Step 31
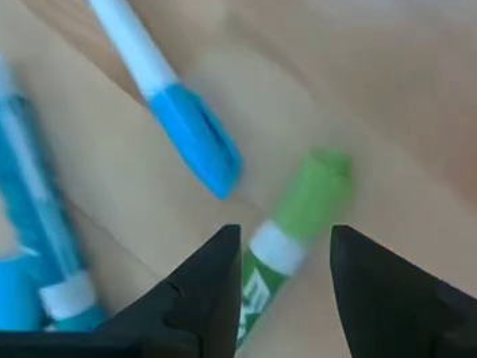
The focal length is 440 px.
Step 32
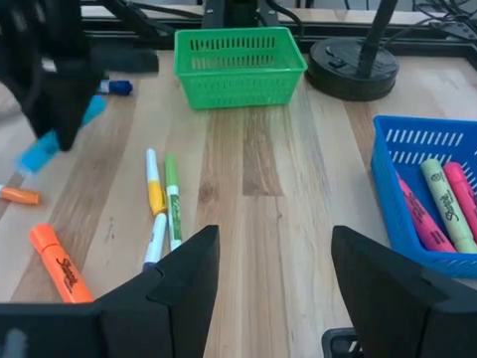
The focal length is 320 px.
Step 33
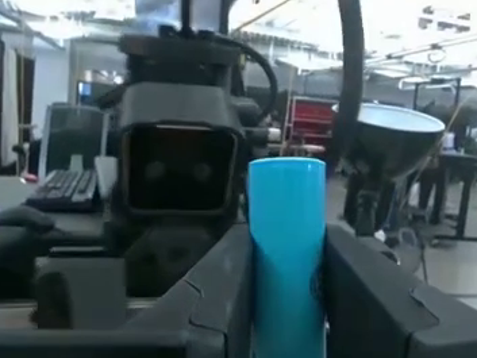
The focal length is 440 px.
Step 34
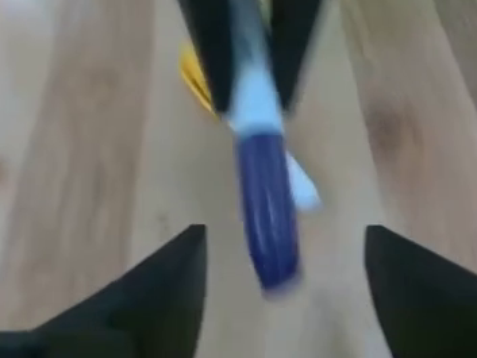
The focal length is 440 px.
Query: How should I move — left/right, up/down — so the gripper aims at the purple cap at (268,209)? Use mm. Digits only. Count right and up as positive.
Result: [-5, 13]
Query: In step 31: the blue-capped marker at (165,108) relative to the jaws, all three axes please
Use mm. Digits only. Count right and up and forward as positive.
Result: [-34, 25, 33]
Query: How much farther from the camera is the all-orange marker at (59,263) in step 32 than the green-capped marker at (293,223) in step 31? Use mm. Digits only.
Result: 121
